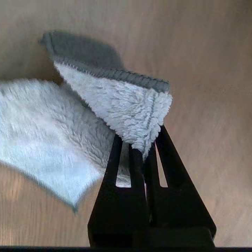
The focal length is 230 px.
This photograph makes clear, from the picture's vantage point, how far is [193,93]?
11.44 inches

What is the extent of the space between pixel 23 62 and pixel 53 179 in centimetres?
13.0

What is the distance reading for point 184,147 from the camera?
308 millimetres

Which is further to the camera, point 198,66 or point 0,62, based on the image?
point 198,66

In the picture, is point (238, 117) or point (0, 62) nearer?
point (0, 62)

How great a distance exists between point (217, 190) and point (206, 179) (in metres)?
0.03

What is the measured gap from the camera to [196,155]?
0.32m

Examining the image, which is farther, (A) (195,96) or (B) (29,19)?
(A) (195,96)

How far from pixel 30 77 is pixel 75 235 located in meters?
0.21

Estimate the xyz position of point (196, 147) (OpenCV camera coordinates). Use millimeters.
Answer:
(97, 30, 314)

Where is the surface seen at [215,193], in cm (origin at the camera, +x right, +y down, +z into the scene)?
(13.6, 10.3, 34.8)

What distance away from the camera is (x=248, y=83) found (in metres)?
0.31

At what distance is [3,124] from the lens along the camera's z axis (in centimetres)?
20.9

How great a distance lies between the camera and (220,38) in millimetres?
281

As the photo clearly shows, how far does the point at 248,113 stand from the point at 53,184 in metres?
0.28

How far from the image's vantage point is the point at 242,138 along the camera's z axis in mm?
334

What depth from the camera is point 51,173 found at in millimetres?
250

